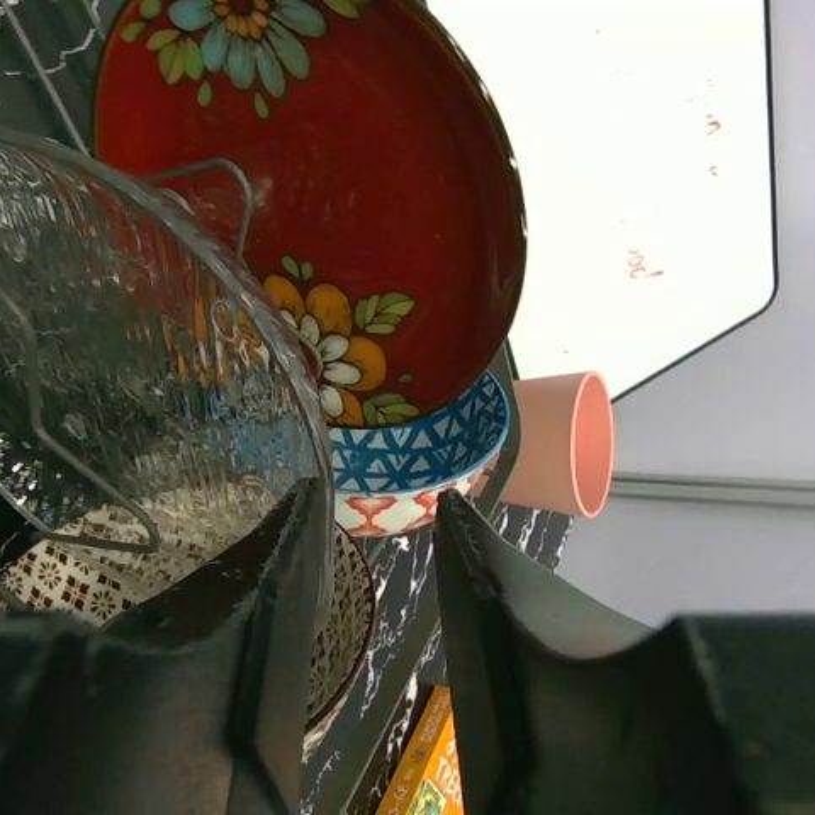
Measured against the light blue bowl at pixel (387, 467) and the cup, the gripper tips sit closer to the light blue bowl.
